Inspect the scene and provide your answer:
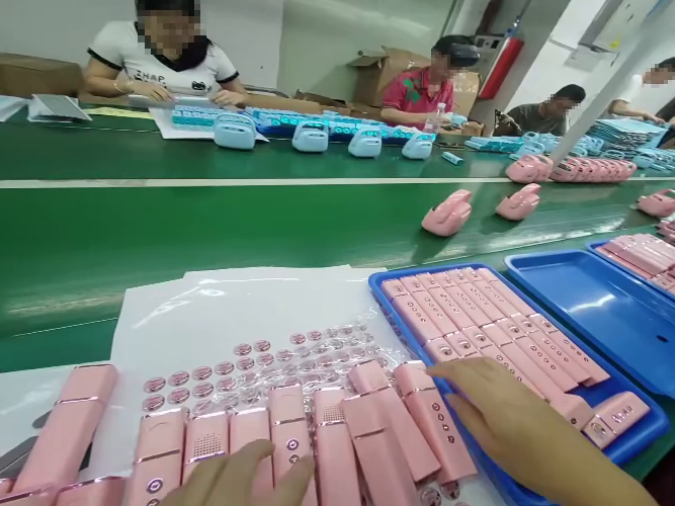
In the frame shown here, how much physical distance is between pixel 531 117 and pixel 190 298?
2694 mm

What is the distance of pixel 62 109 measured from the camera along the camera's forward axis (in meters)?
0.896

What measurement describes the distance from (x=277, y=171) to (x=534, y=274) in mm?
877

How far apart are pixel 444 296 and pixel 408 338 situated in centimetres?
10.8

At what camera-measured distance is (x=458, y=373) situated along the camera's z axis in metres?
0.260

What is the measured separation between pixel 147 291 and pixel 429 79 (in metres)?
1.798

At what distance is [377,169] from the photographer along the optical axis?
1.196 m

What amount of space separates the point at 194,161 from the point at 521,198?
38.20 inches

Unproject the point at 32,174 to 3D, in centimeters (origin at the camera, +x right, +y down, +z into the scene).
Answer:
(-80.2, -27.9, 86.7)

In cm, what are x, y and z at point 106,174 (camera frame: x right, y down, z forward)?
(-65.4, -30.1, 92.2)

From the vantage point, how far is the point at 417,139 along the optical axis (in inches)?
43.40

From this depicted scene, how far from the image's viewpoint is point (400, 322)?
40.3 cm

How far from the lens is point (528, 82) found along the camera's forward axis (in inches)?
108.35

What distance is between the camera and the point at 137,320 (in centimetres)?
38.3

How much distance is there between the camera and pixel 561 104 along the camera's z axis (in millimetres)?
1928

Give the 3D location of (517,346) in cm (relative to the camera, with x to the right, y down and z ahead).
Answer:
(23.5, 16.0, 40.5)

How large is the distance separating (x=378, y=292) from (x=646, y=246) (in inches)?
28.24

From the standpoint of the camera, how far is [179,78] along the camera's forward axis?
1153 millimetres
